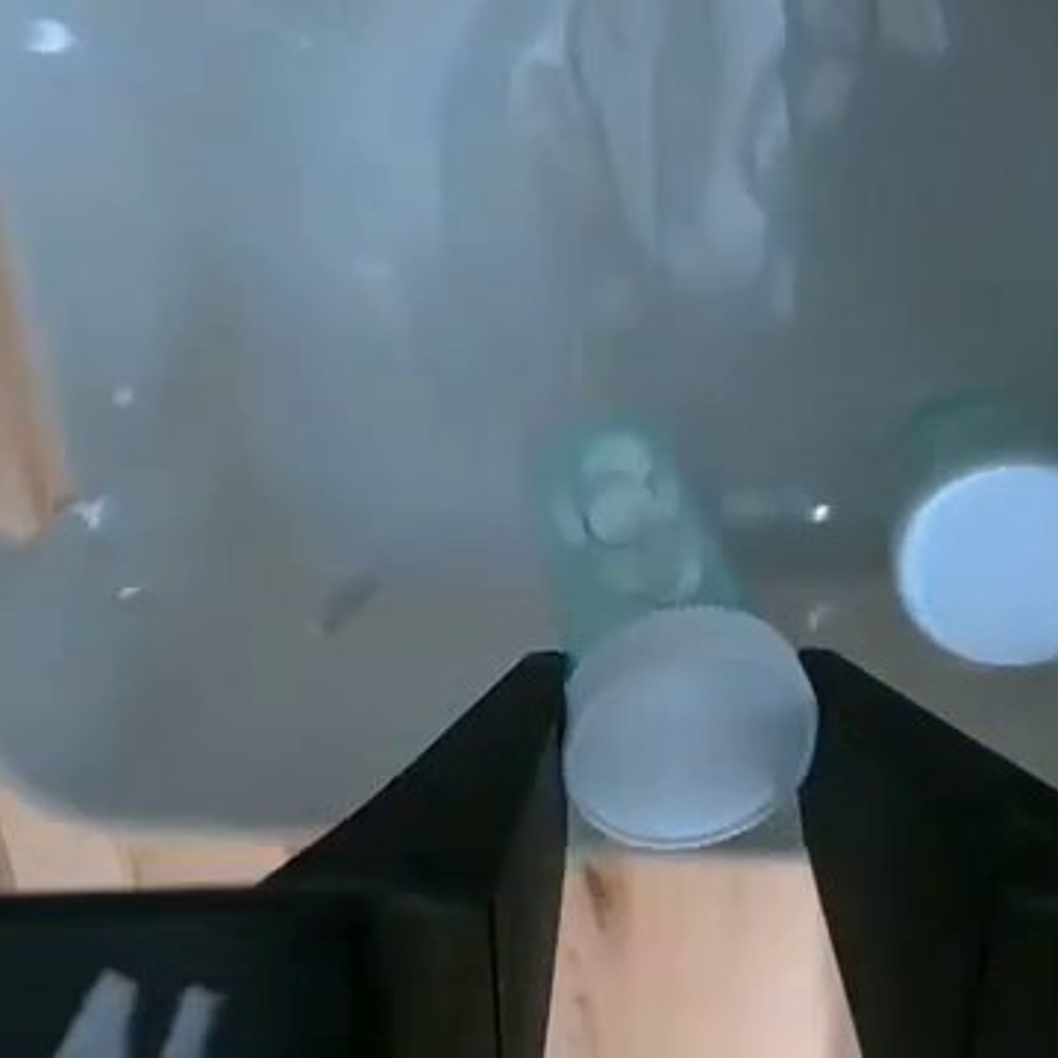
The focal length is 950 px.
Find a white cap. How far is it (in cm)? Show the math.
Location: (689, 747)
Opposite edges: (690, 609), (690, 847)
Size in the image = 847 - 609 = 238 px
Actual size ≈ 2.3 cm
Distance = focal length · actual size / size in the image = 950 · 2.3 / 238 = 9.2 cm
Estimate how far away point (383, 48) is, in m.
0.17
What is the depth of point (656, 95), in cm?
16.6
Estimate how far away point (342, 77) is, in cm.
17.8
